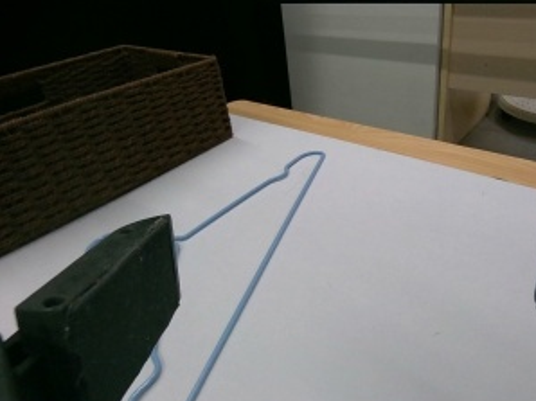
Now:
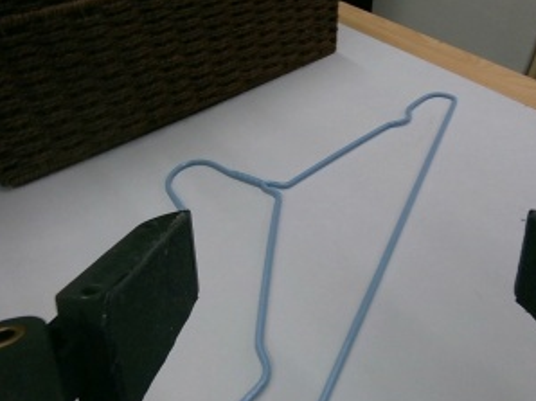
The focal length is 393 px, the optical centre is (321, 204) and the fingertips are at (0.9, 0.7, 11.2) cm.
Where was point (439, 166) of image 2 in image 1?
[307, 203]
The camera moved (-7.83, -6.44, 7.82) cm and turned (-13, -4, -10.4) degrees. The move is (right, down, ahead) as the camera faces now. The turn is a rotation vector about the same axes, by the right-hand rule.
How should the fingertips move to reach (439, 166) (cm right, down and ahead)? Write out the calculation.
In image 1: (307, 203)
Lens distortion: small
Without the rotation = (307, 203) rotated by (13, 4, 10.4) degrees = (343, 113)
Parallax in x = 343 − 439 = -96 px
Pixels from centre = 343 − 321 = 22 px
Depth = (focal length × move right − pixels from centre × move ahead) / parallax = (393 × (-7.83) − 22 × 7.82) / (-96) = (-3077.19 − 172.04) / (-96) = -3249.23 / (-96) = 33.8 cm
Right of the camera = (x − centre x) × depth / focal length = (439 − 321) × 33.8 / 393 = 10.1 cm
Down from the camera = (y − centre y) × depth / focal length = (166 − 204) × 33.8 / 393 = -3.3 cm
From the fingertips = (right, down, depth) − fingertips = (10.1, -3.3, 33.8) − (0.9, 0.7, 11.2) = (9.2, -4.0, 22.6) cm
Between the fingers? no
